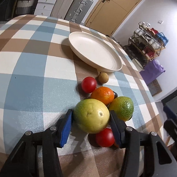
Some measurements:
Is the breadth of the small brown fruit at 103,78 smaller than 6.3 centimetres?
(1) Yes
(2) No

1

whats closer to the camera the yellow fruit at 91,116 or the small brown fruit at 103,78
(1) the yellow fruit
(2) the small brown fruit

1

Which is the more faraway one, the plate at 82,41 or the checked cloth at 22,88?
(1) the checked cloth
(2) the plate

2

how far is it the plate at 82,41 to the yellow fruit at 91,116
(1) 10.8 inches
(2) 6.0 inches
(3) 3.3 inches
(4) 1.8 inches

1

